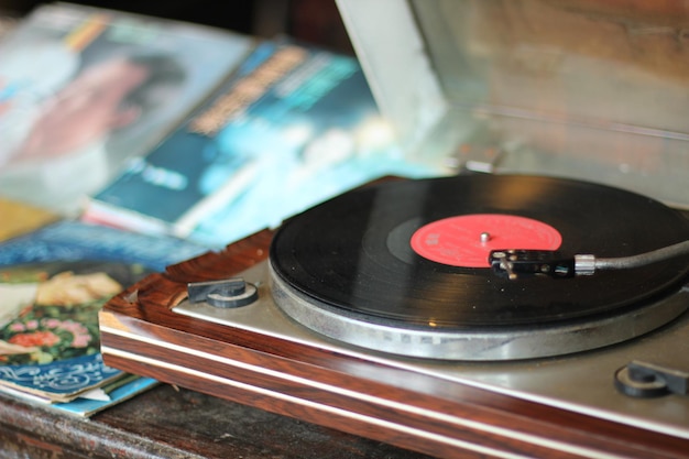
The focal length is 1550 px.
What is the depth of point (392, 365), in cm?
94.8
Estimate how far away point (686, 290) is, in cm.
99.6
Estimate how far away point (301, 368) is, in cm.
96.3
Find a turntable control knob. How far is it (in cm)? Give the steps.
Position in the image: (223, 293)
Endpoints: (187, 292), (258, 294)
Span in the image = √((258 - 187)² + (294 - 292)²) = 71 px
Physical span ≈ 4.7 cm
Distance from the camera = focal length × physical span / span in the image = 1550 × 4.7 / 71 = 102.6 cm
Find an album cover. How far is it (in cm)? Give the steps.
Position in the image: (260, 150)
Endpoints: (88, 219), (372, 100)
Span in the image = √((372 - 88)² + (219 - 100)²) = 308 px
Physical span ≈ 30.0 cm
Distance from the camera = focal length × physical span / span in the image = 1550 × 30.0 / 308 = 151.0 cm
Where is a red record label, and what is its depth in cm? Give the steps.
Position in the image: (481, 238)
Endpoints: (411, 243), (559, 232)
Span in the image = √((559 - 411)² + (243 - 232)²) = 148 px
Physical span ≈ 10.5 cm
Distance from the camera = focal length × physical span / span in the image = 1550 × 10.5 / 148 = 110.0 cm
